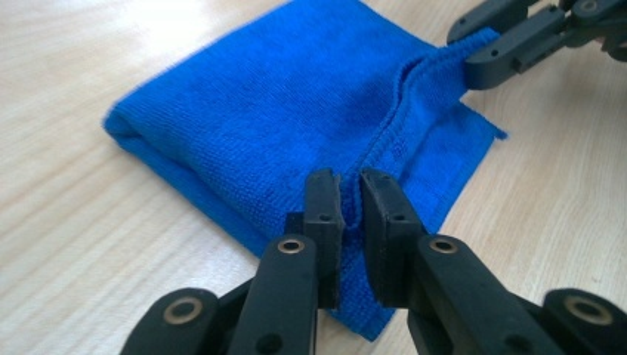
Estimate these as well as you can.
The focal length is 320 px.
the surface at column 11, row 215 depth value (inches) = 5.0
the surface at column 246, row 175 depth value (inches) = 4.8
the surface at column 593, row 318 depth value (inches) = 2.1
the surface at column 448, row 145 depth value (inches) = 6.9
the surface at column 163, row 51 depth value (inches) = 7.3
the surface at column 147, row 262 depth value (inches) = 5.0
